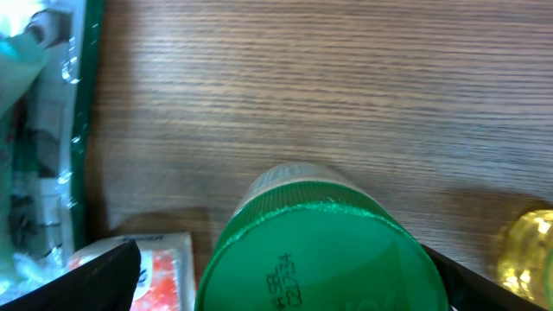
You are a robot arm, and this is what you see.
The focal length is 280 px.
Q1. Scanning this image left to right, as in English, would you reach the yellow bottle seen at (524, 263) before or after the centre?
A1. after

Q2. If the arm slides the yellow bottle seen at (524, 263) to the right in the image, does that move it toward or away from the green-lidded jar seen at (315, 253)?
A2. away from

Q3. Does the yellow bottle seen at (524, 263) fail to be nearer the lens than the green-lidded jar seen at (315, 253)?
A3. yes

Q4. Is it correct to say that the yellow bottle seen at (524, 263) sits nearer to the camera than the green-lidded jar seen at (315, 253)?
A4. no

